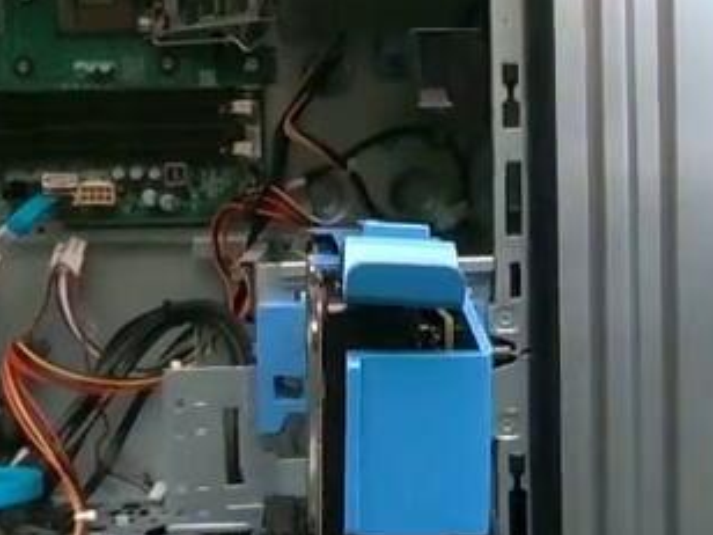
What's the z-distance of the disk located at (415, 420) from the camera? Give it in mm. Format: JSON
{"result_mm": 120}
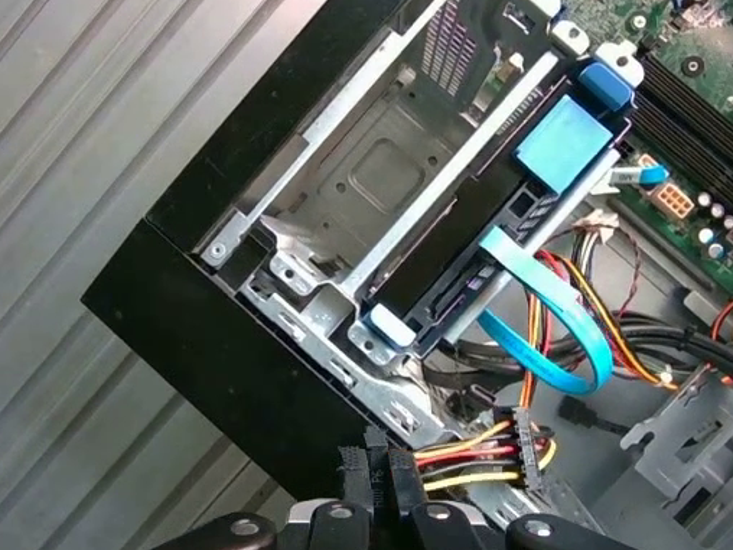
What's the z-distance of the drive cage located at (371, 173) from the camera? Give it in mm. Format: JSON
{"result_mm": 345}
